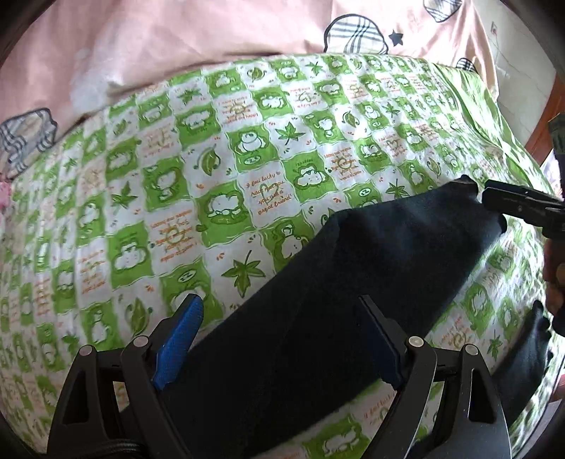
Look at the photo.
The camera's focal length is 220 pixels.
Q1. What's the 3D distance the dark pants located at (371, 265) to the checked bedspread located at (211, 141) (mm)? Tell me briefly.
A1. Looks like 163 millimetres.

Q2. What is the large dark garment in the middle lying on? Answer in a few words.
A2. A green and white patterned bedspread

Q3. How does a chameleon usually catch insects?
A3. It shoots out its long, sticky tongue to grab them.

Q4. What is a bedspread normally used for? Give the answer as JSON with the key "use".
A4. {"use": "covering a bed"}

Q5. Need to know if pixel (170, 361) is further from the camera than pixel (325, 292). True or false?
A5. False.

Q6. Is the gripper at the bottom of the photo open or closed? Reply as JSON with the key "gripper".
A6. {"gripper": "open"}

